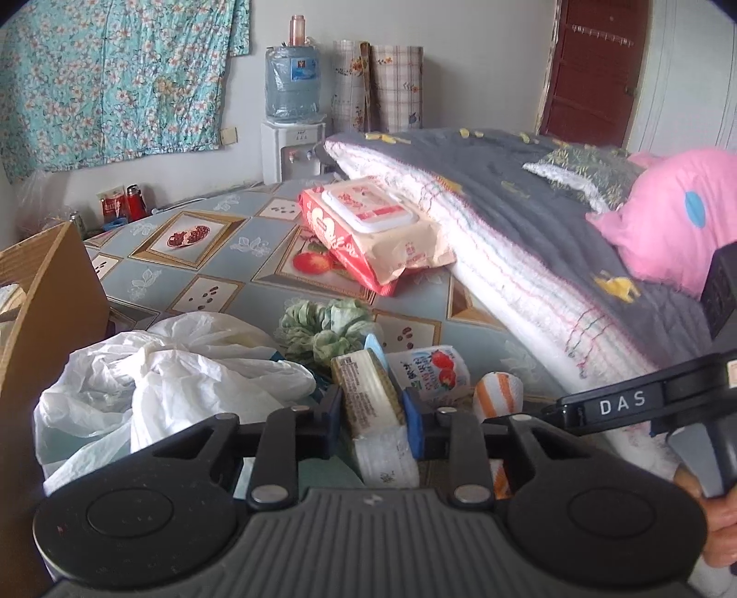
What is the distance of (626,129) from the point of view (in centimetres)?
164.4

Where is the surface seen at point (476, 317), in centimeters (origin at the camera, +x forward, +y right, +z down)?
(34.5, 10.7, 0.1)

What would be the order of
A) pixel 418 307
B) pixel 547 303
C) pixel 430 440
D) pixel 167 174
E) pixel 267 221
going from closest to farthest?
pixel 430 440
pixel 547 303
pixel 418 307
pixel 267 221
pixel 167 174

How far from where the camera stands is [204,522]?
49 mm

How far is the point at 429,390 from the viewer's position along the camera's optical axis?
228 millimetres

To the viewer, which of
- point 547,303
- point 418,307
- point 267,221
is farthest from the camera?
point 267,221

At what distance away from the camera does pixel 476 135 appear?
0.631 m

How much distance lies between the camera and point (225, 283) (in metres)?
0.343

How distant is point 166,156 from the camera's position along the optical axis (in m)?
1.359

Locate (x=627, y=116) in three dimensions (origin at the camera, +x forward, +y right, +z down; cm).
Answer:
(158.3, 176.4, -138.6)

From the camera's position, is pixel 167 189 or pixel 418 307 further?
pixel 167 189

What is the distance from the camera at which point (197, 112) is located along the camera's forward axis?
1289 millimetres

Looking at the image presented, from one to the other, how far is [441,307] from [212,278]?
24.8 centimetres

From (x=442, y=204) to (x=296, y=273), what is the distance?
179 millimetres

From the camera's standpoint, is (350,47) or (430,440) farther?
(350,47)

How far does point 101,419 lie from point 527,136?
91.7 centimetres

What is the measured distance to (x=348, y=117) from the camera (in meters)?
1.523

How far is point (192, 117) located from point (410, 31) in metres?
1.239

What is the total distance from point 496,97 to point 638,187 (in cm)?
210.1

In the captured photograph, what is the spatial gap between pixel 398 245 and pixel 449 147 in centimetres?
35.6

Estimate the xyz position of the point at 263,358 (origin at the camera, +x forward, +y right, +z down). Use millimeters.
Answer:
(194, -63, 24)

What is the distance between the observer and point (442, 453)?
0.333 ft
